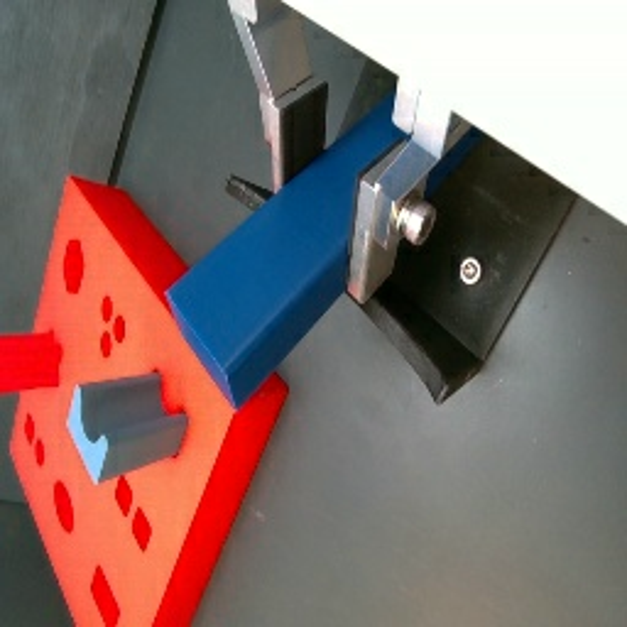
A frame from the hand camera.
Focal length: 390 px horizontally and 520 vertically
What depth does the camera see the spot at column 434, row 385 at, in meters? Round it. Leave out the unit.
0.13
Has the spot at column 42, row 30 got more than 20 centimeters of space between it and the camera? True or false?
True.
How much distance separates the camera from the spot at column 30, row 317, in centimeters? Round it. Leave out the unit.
39
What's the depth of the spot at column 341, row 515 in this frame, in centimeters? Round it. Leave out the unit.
23
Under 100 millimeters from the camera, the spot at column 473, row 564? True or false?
False.
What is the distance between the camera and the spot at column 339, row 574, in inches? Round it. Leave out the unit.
9
